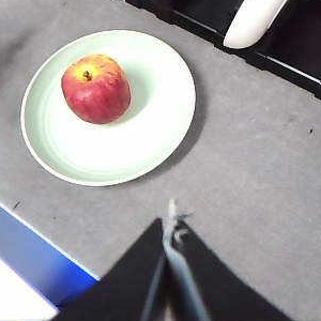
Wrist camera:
the green plate at (150, 112) how wide
A rough figure will do. 201 mm.
Width of the apple at (95, 89) greater than 30 mm? Yes.
